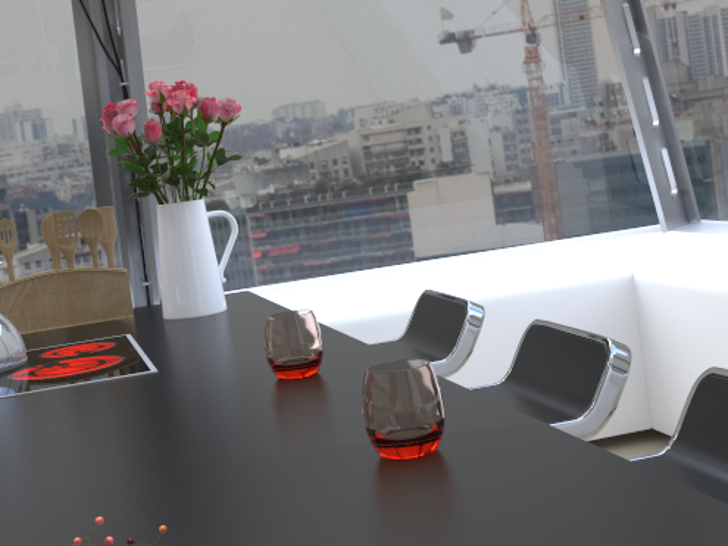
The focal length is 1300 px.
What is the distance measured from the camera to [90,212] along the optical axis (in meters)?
3.40

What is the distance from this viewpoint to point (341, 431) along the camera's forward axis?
5.64 ft

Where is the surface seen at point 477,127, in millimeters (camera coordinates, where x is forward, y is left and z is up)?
(5005, -436, 561)

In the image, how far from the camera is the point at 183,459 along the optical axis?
168 centimetres

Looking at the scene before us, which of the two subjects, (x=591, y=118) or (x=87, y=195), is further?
(x=591, y=118)

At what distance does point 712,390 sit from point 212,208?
10.5 ft

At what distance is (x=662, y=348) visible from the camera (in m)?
4.65

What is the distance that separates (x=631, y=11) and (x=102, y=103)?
6.70 feet

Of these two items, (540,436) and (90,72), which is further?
(90,72)

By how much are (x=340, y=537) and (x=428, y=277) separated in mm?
3596

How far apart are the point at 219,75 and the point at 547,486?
3.51 m

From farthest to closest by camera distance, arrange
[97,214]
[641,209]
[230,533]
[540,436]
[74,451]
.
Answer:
1. [641,209]
2. [97,214]
3. [74,451]
4. [540,436]
5. [230,533]

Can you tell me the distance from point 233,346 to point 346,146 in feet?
7.67

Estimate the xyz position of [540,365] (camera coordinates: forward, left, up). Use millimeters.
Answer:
(2375, -318, -166)

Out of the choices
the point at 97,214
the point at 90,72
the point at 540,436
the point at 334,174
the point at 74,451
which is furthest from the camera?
the point at 334,174

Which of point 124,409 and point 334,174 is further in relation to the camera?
point 334,174

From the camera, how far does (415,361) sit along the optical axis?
5.18 feet

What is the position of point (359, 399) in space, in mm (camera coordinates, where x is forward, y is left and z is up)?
(1921, 7, -184)

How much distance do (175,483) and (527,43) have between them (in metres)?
3.67

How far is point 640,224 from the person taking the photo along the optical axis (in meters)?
5.35

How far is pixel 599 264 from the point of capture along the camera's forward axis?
488cm

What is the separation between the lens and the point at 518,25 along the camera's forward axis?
4908 mm

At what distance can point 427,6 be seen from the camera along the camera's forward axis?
4.78 metres
